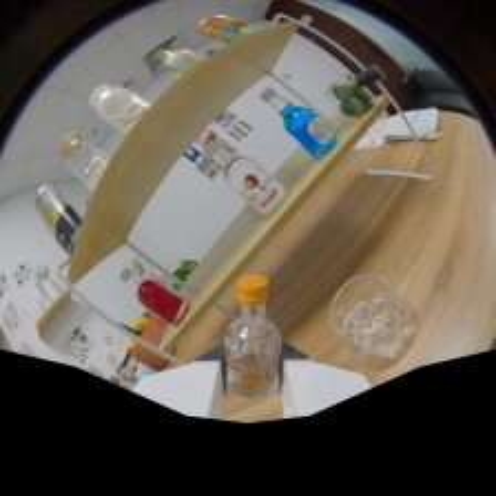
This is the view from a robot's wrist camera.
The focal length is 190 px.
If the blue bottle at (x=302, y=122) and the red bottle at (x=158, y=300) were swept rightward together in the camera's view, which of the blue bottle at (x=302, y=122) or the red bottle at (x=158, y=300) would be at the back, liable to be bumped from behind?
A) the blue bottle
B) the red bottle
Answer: B)
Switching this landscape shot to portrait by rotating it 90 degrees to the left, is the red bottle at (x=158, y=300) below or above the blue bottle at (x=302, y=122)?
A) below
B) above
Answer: A)
